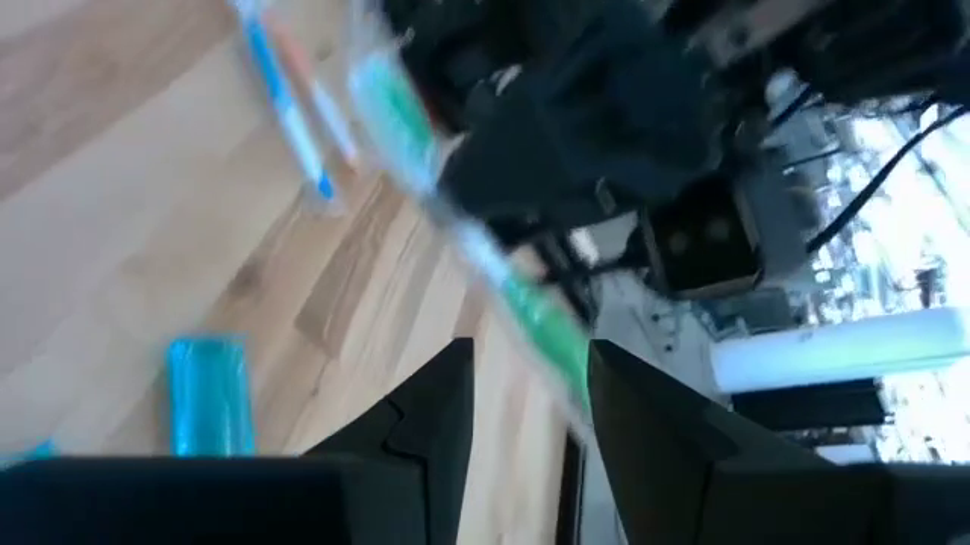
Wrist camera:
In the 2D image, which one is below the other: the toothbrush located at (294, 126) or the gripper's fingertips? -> The gripper's fingertips
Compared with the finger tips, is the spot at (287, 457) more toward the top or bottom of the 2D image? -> Bottom
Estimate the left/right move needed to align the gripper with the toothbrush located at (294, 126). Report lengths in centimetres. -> Left: 13.8 cm
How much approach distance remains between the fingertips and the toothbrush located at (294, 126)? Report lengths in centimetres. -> About 24.6 cm
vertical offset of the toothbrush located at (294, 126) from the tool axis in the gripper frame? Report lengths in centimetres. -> Up: 3.3 cm
